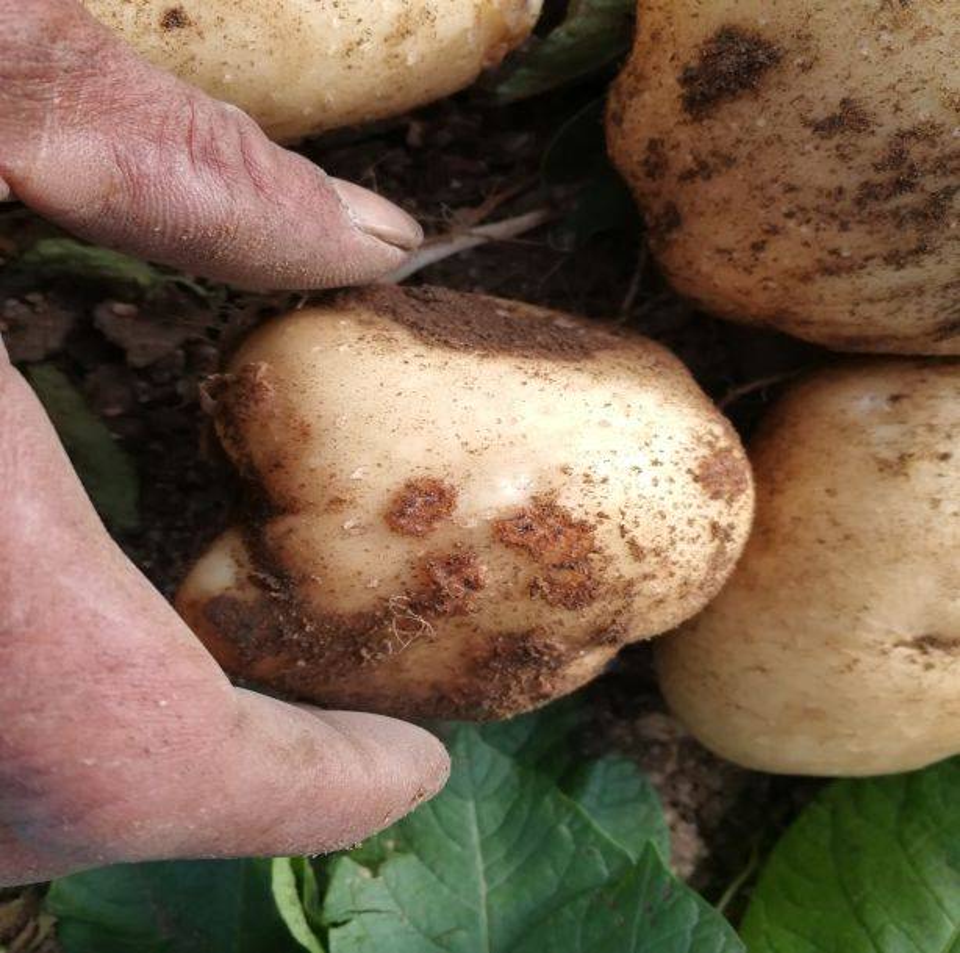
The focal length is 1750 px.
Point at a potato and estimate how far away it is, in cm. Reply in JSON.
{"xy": [458, 504], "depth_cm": 24.4}
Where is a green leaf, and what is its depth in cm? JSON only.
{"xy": [512, 877], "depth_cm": 29.2}
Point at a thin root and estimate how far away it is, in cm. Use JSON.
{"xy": [468, 241], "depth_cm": 27.7}
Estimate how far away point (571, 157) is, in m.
0.28
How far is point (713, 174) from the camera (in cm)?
25.4
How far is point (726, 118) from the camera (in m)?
0.25
